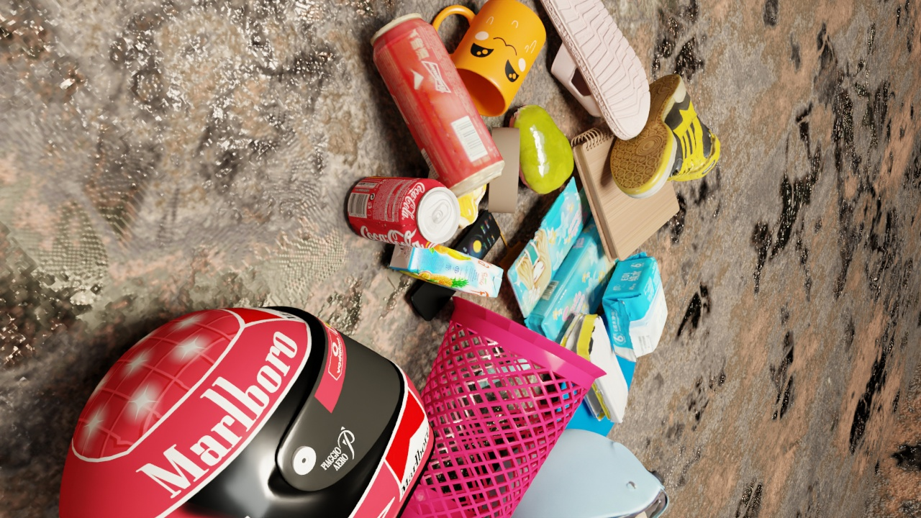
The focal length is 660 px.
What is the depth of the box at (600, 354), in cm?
87.7
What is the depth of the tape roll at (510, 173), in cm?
72.7
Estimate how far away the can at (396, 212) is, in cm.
62.5
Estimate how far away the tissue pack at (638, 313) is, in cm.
88.0
